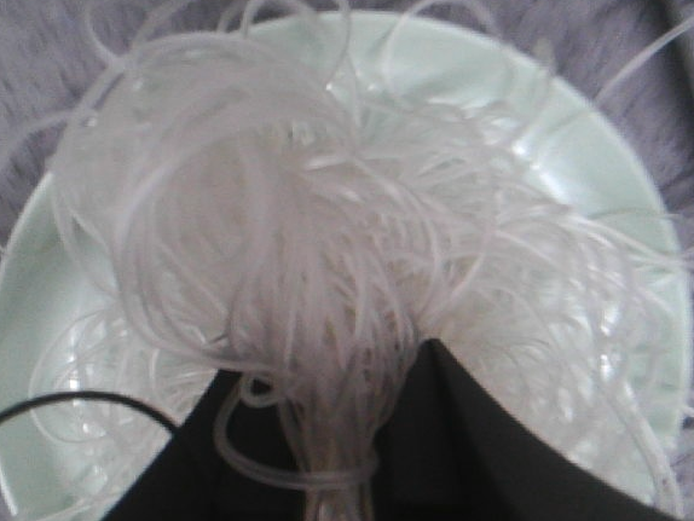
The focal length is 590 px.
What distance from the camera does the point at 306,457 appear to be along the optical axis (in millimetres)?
88

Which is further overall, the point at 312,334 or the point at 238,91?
the point at 238,91

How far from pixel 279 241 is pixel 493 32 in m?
0.10

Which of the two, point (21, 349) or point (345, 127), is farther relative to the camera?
point (21, 349)

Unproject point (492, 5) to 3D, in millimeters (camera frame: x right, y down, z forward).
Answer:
(42, -73, 169)

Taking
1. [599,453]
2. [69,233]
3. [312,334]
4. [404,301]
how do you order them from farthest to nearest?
1. [599,453]
2. [69,233]
3. [404,301]
4. [312,334]

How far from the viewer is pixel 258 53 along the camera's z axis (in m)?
0.14

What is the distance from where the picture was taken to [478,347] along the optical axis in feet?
0.49

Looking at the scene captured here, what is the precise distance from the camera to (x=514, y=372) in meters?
0.16

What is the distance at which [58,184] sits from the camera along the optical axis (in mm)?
143

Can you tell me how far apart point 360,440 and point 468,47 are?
107 mm

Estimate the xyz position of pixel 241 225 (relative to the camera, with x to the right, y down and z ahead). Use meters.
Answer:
(-0.020, -0.007, 0.111)

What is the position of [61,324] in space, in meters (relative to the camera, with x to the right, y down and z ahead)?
(-0.076, 0.017, 0.157)

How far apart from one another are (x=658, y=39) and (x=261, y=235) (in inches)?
5.48

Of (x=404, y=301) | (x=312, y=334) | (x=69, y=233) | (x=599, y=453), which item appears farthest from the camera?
(x=599, y=453)

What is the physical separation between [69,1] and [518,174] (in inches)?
5.02

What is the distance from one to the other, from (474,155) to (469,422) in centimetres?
8.8

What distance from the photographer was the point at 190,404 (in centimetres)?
14.5

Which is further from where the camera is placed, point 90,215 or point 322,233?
point 90,215

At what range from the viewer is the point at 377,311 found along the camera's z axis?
4.32 inches

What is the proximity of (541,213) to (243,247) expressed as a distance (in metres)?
0.09

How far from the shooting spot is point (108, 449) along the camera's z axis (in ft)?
0.54

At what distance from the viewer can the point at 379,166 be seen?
0.470ft
